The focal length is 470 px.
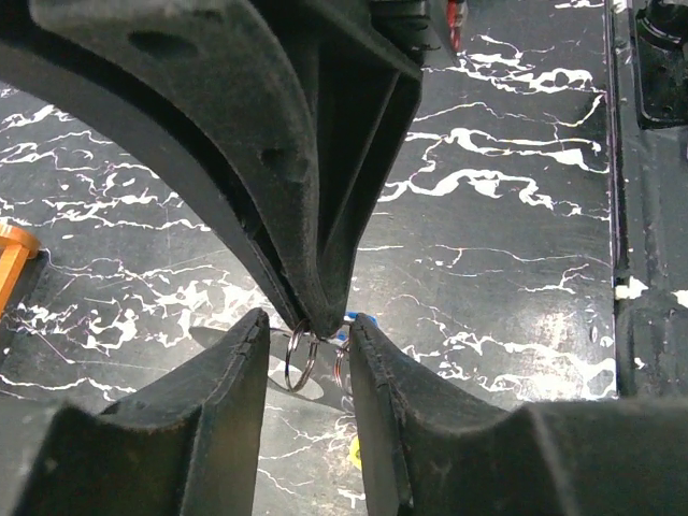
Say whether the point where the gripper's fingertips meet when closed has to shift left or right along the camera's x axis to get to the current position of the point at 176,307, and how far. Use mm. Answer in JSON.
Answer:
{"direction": "left", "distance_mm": 110}

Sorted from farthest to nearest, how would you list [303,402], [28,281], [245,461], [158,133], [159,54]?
[28,281] → [303,402] → [245,461] → [158,133] → [159,54]

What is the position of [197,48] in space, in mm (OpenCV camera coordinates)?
(-16, -23, 50)

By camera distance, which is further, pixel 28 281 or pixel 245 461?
pixel 28 281

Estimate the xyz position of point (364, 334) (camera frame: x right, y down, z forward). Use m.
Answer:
(0.005, 0.019, 0.116)

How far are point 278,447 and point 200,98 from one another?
0.253m

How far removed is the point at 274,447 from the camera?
275mm

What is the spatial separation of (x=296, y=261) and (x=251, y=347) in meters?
0.022

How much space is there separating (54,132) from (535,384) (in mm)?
486

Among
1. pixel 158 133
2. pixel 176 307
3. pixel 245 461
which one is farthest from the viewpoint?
pixel 176 307

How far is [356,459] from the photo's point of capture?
0.265 metres

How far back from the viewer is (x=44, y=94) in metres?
0.065

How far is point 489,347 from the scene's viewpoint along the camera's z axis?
11.18 inches

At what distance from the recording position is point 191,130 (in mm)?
78

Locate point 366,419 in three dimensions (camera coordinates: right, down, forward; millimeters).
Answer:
(5, 35, 100)

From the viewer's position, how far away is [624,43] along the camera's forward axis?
38.1 cm

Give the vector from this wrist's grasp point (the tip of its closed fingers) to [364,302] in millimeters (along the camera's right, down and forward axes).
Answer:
(25, 11, 162)

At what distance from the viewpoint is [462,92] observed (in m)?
0.384

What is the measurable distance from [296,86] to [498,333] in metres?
0.256

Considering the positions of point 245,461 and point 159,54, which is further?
point 245,461

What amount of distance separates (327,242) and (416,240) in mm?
215

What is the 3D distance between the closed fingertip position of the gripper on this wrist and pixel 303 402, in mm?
153

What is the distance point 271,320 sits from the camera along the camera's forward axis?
314mm

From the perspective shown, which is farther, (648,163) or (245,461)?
(648,163)

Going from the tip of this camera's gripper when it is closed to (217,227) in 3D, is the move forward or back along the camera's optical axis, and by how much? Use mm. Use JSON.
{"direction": "back", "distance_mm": 44}

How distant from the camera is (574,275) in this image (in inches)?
11.70
